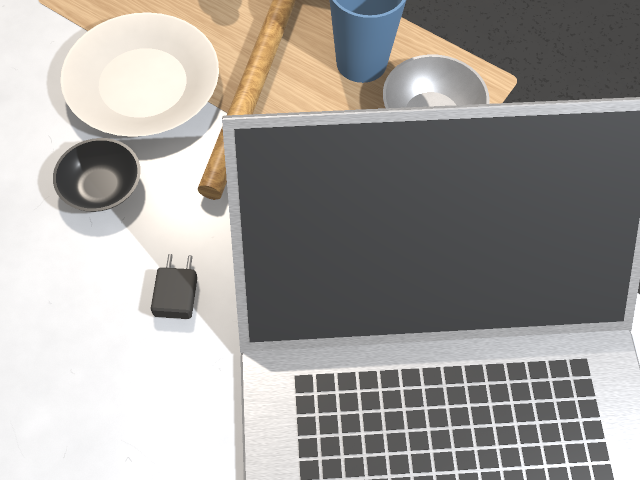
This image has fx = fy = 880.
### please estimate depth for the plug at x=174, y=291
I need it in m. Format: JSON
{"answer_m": 0.81}

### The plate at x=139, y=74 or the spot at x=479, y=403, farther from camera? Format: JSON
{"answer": "plate at x=139, y=74"}

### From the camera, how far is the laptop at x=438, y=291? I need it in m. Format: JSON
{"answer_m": 0.78}

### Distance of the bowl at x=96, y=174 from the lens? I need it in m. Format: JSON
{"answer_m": 0.89}

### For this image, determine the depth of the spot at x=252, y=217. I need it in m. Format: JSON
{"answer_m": 0.73}

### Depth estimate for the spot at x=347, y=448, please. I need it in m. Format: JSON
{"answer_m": 0.75}

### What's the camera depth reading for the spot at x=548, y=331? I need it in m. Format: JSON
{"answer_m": 0.80}

